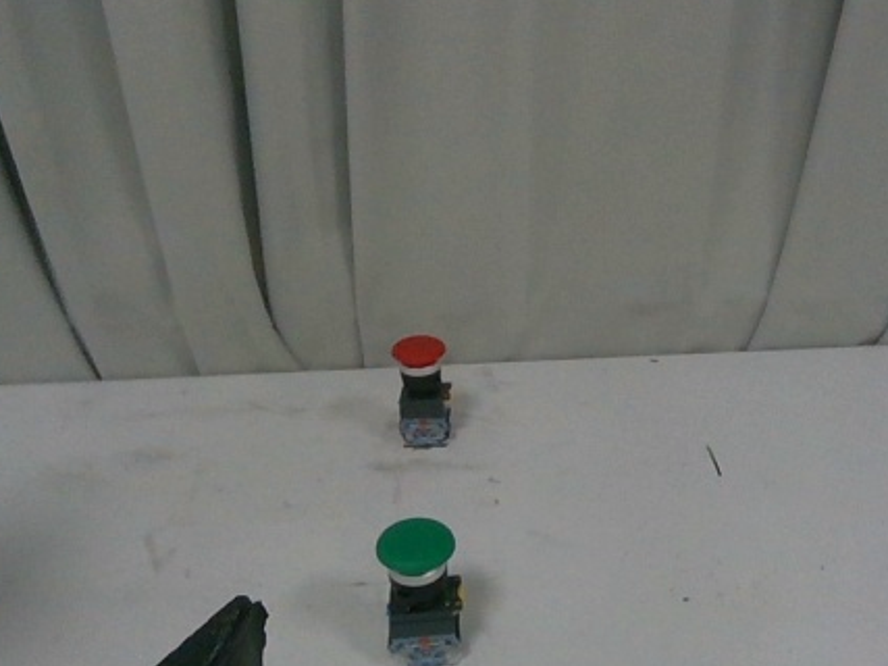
Input: From where this photo was taken, how far away is the green button seen at (414, 548)?
Output: 0.396 m.
Input: Is the tool tip left of the green button seen at (414, 548)?
Output: No.
